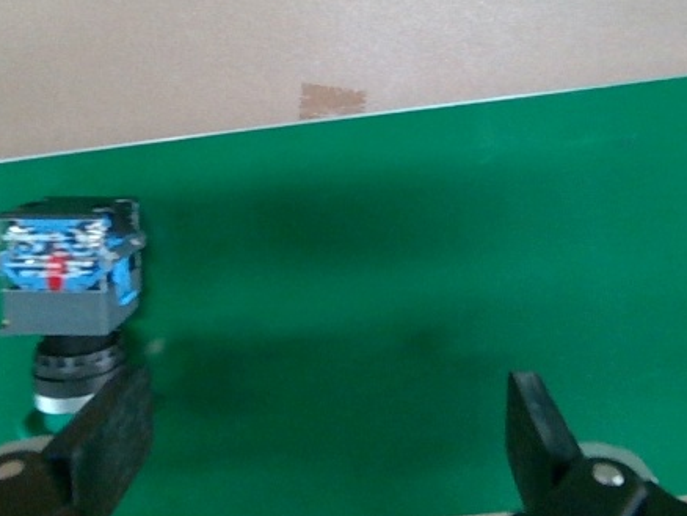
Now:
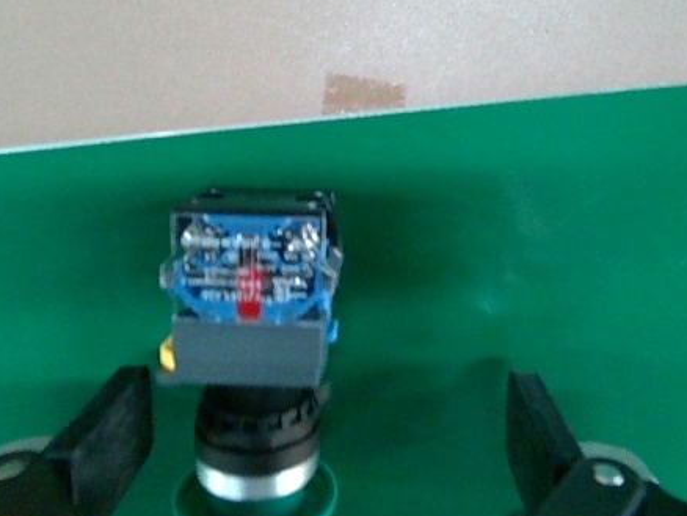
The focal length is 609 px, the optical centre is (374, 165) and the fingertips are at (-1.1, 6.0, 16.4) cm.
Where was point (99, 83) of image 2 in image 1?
[119, 98]
